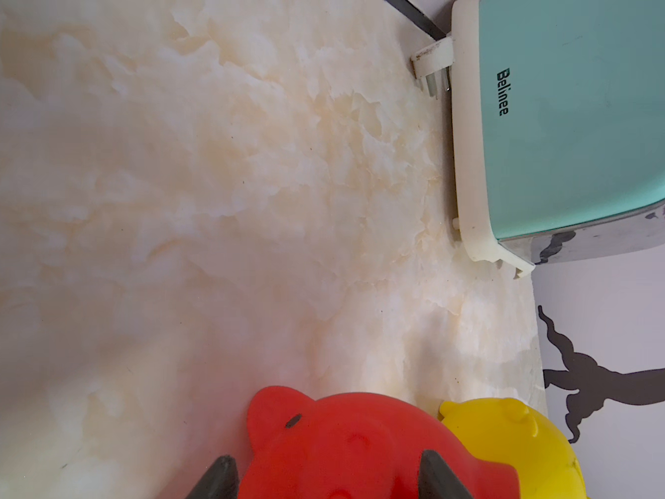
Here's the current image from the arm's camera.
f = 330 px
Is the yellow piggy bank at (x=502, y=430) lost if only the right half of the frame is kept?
no
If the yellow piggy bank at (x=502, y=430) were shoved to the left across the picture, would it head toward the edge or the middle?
the middle
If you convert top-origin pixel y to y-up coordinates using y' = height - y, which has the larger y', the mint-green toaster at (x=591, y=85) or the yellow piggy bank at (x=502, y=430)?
the mint-green toaster
